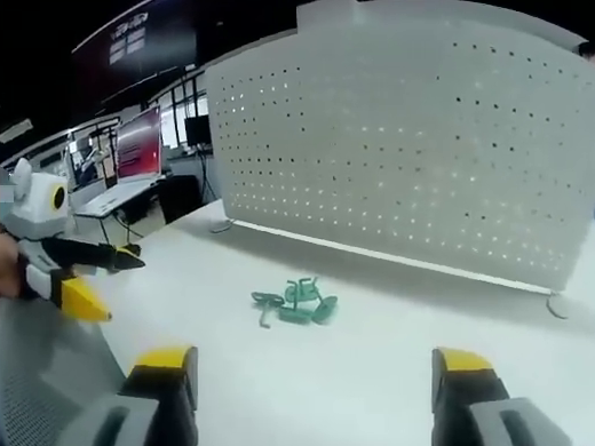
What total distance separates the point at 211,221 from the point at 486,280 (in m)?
0.613

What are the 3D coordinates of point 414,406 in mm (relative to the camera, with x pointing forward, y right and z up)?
(152, 104, -165)

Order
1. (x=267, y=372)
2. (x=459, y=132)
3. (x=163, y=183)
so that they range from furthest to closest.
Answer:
(x=163, y=183), (x=459, y=132), (x=267, y=372)

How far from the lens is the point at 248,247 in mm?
460

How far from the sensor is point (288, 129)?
38.3 cm

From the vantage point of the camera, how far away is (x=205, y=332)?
0.270 metres

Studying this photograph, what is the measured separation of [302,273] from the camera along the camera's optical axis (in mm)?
367

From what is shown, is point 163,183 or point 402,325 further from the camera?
point 163,183

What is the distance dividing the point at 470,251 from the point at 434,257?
6.1cm

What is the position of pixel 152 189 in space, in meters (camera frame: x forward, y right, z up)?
(0.655, -0.453, 0.111)

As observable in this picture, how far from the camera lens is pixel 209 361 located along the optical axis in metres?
0.227

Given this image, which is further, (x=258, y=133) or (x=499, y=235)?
(x=258, y=133)

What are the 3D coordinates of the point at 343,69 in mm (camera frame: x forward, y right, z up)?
(289, 62, 220)

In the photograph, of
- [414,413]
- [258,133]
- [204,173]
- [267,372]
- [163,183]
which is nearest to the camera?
[414,413]

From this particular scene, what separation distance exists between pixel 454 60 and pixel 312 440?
0.434 metres

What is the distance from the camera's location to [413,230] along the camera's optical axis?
33.1 centimetres

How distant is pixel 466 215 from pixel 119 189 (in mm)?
977

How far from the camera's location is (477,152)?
0.772 ft

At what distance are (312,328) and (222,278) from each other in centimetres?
18.1

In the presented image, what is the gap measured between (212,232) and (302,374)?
407 mm

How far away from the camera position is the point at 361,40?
256 millimetres

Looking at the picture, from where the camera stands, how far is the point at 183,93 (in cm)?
458.9

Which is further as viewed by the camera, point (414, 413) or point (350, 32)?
point (350, 32)
